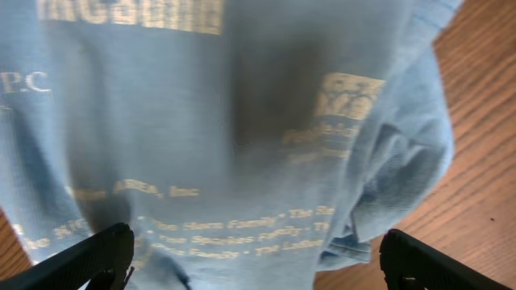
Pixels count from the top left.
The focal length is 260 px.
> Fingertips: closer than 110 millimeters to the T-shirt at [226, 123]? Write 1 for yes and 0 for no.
1
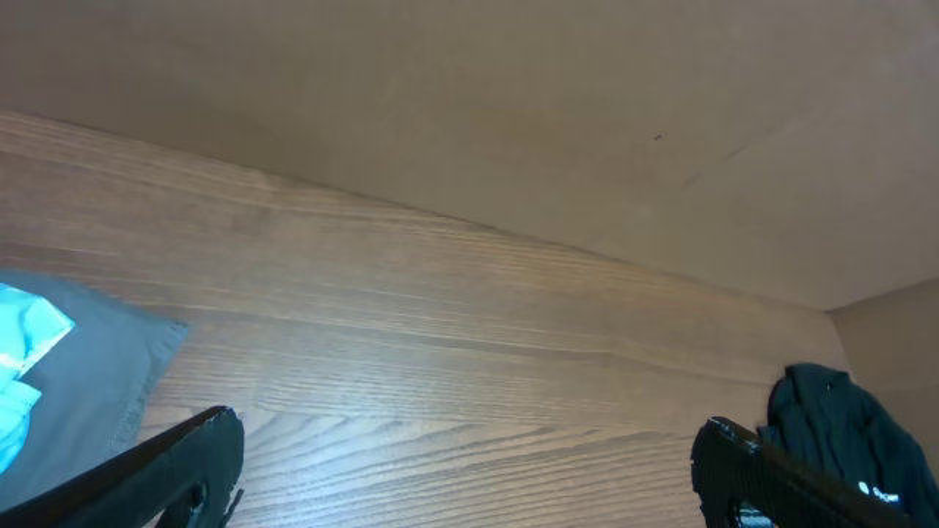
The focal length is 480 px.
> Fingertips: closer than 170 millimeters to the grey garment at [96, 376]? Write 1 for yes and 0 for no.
0
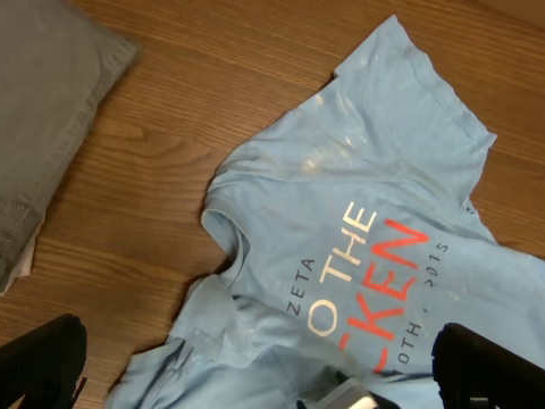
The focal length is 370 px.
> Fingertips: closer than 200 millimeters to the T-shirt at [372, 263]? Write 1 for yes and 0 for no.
0
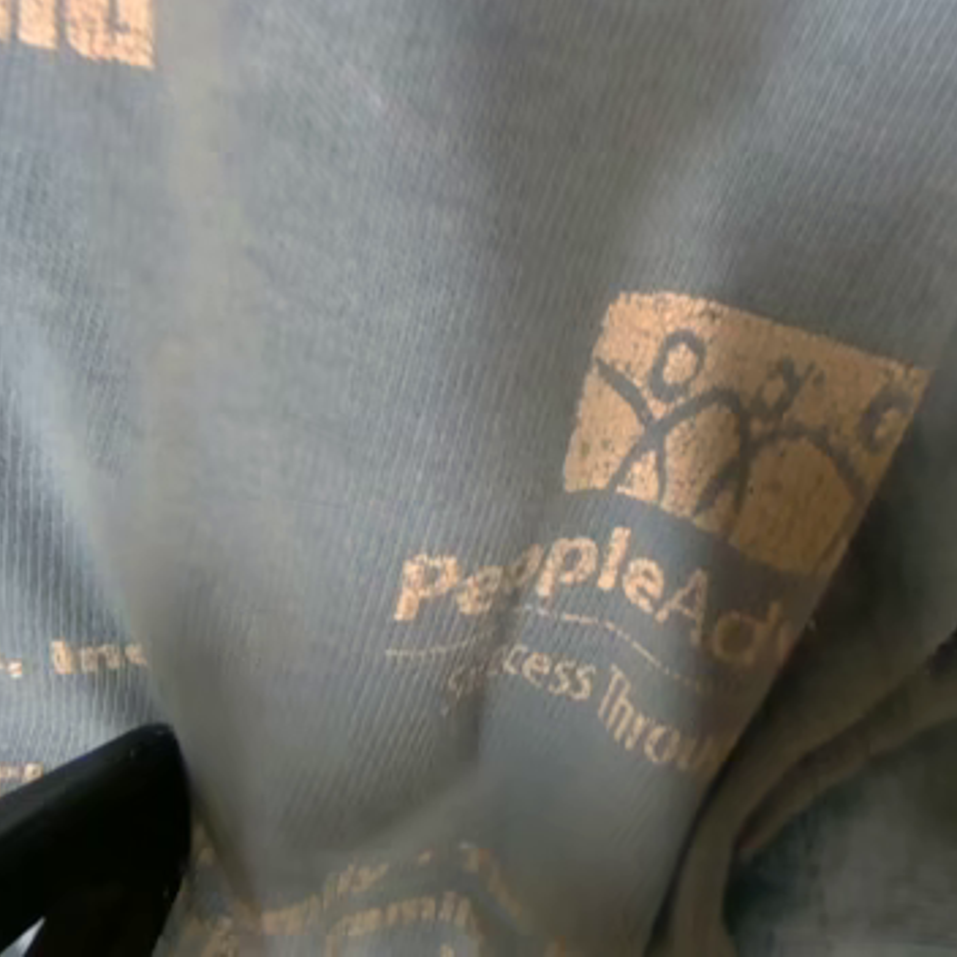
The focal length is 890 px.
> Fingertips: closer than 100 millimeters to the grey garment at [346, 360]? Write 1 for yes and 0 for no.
1
